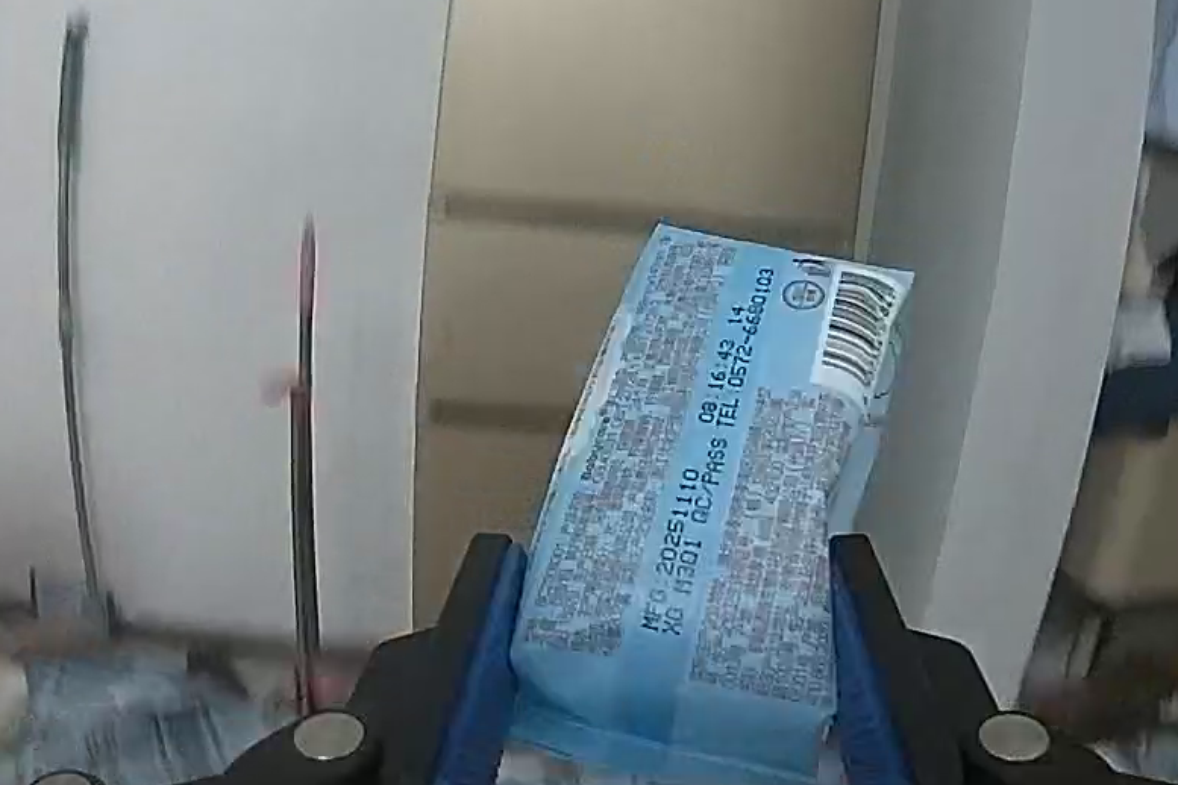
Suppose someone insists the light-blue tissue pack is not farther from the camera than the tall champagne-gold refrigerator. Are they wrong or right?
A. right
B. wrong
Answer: A.
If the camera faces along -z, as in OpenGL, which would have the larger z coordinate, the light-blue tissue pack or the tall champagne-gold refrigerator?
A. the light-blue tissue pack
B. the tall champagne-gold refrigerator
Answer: A.
